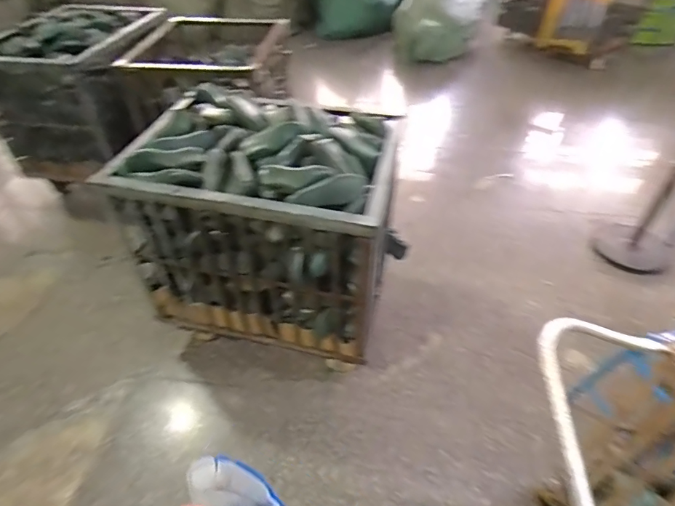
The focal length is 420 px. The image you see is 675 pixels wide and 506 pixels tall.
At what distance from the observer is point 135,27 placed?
1757 mm

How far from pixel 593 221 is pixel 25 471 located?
262.2cm

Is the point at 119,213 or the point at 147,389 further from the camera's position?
the point at 147,389

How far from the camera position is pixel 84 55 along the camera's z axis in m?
1.797

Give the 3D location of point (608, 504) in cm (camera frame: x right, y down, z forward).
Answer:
(59.3, 55.1, 92.5)

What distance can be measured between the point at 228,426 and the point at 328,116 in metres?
1.149

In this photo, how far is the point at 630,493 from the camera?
35.21 inches

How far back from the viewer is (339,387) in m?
1.565

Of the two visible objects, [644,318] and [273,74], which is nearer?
[644,318]

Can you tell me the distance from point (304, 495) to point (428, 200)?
5.934 feet

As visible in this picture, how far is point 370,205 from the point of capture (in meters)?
1.080

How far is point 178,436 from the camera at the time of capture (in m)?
1.482

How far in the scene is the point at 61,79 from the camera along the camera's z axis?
5.455ft

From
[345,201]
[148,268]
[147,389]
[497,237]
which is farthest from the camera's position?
[497,237]

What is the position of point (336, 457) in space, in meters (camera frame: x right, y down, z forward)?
(-0.004, 0.664, 1.371)

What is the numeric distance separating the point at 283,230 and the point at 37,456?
1.220m

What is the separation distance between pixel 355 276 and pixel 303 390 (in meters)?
0.625

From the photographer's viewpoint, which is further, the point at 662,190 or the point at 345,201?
the point at 662,190

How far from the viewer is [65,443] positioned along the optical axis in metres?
1.448

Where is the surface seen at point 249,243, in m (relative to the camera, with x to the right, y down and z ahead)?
(-0.252, -0.028, 1.215)

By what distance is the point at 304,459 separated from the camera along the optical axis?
4.511 ft

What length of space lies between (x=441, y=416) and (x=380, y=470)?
26.9cm

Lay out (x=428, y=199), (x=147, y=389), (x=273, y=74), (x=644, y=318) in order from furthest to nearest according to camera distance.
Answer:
(x=428, y=199)
(x=273, y=74)
(x=644, y=318)
(x=147, y=389)
